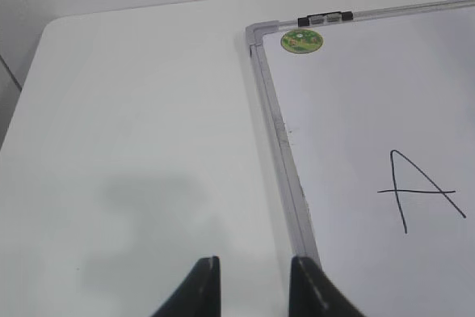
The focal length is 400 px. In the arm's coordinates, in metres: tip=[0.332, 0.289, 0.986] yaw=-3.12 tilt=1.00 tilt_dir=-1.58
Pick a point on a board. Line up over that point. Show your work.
Board: at (345, 121)
Where the gripper would land: below the image
Gap right in the image ≈ 0.099 m
Gap up in the image ≈ 0.241 m
Image right, in the arm's axes = (cos(yaw), sin(yaw)) = (cos(-3.12), sin(-3.12)) = (-1.000, -0.022)
Image up, in the arm's axes = (-sin(yaw), cos(yaw)) = (0.022, -1.000)
Move = gap right × image right + gap up × image up = 0.099 × (-1.000, -0.022) + 0.241 × (0.022, -1.000) = (-0.094, -0.243) m
Goal = tip + move = (0.332, 0.289) + (-0.094, -0.243) = (0.238, 0.046) m
Distance to move = √((-0.094)² + (-0.243)²) = 0.261 m
Lined up before moving (within 0.02 m)? 0.261 ≥ 0.02, so no
